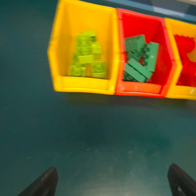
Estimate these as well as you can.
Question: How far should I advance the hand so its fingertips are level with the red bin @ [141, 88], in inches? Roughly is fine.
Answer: 6

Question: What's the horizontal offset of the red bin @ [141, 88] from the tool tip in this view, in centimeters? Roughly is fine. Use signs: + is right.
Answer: 6

